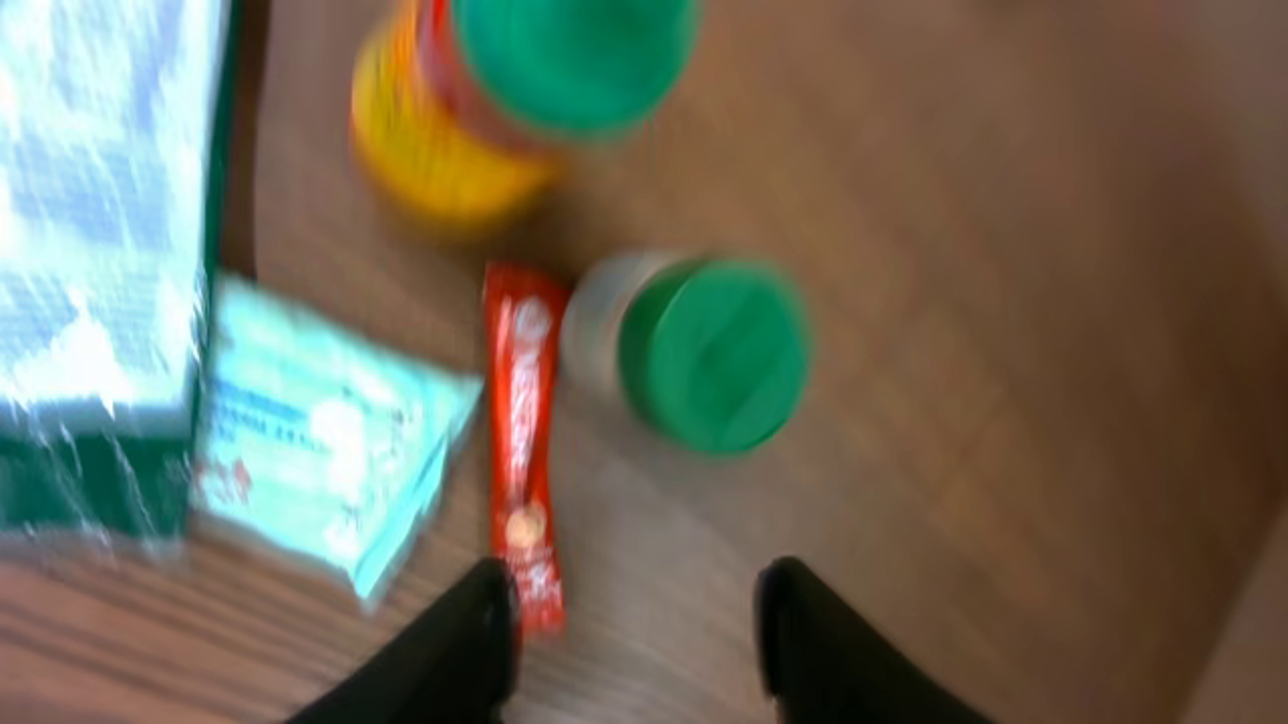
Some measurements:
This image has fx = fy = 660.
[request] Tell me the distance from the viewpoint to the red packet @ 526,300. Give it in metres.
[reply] About 0.255m.
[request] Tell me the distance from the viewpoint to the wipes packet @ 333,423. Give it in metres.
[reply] About 0.215m.
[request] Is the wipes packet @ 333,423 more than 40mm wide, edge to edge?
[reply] Yes.
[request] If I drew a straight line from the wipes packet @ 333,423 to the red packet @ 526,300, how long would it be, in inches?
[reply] About 3.2in.
